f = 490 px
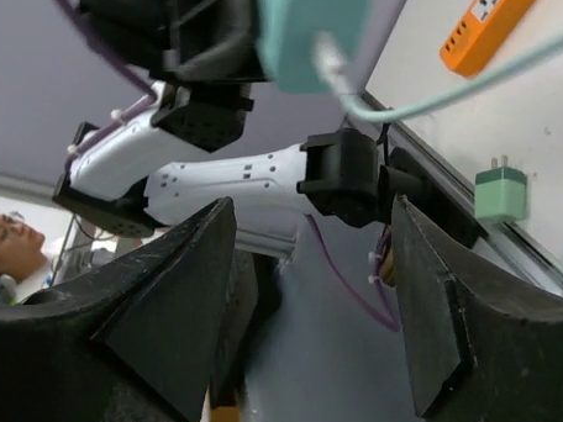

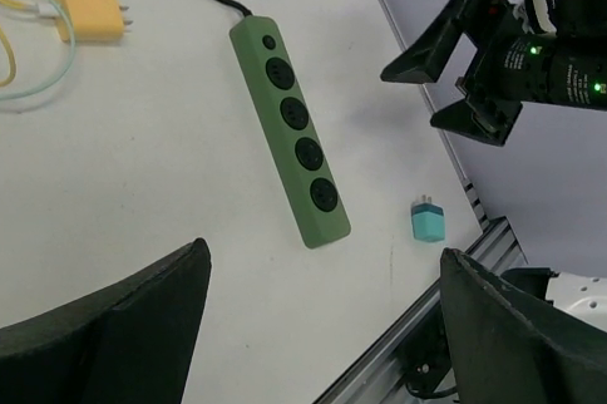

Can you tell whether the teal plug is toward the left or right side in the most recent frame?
right
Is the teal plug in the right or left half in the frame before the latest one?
right
